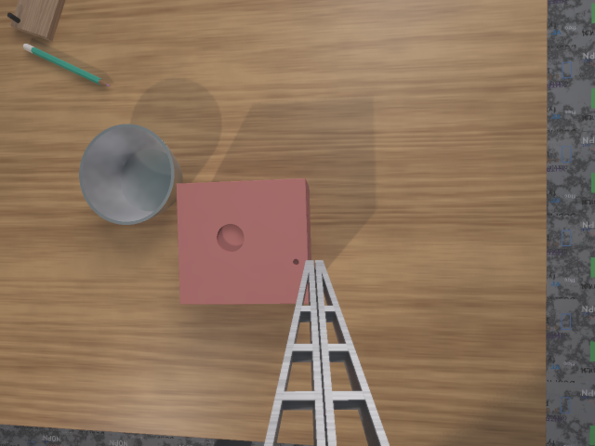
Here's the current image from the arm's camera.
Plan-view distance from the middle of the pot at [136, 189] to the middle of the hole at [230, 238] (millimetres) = 145 millimeters
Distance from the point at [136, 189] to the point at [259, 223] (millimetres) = 194 millimeters
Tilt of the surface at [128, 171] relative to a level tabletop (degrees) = 0 degrees
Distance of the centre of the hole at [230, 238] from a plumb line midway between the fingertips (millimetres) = 87 millimeters
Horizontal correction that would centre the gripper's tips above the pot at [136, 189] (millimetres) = 227 millimeters
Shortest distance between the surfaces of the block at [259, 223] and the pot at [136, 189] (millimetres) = 17 millimeters
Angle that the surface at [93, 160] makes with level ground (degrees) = 76 degrees
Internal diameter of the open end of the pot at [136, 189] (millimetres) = 105 millimeters
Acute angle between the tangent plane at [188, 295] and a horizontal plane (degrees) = 0 degrees
